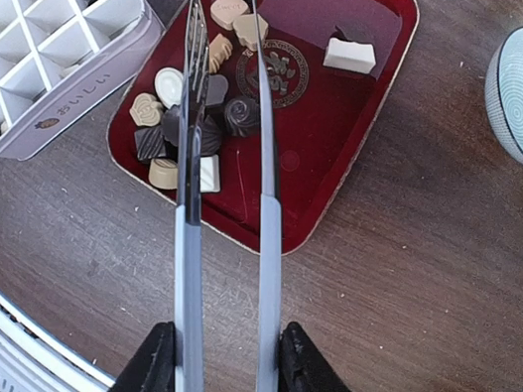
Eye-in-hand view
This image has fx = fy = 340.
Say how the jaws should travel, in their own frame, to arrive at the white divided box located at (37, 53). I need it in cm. 14.4 to the left; 7.1 up; 17.3 forward
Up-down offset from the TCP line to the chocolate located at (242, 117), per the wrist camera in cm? 2.0 up
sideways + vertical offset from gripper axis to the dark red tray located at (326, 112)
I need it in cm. 7.6 to the right; 2.1 up
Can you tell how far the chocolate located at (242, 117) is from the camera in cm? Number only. 23.0
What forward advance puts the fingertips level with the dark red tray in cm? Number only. 17.2
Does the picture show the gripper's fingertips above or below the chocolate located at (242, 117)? below
